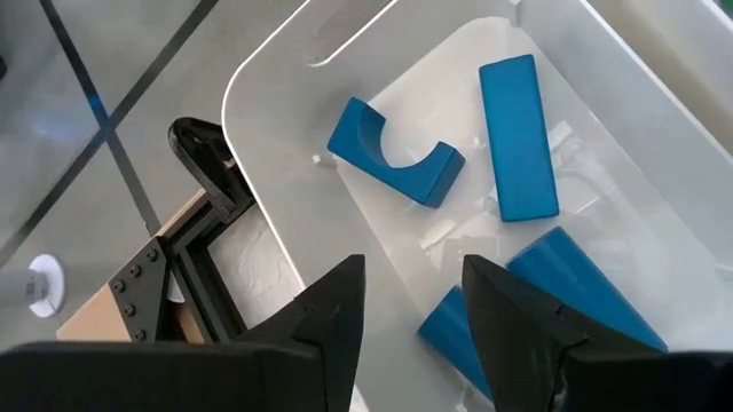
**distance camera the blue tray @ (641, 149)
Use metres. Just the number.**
0.154

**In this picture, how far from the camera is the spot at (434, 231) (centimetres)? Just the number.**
20.0

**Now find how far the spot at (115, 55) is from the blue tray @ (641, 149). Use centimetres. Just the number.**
204.2

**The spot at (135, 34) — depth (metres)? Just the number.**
1.577

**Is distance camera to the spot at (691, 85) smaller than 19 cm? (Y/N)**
Y.

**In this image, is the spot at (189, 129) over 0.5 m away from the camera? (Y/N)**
N.

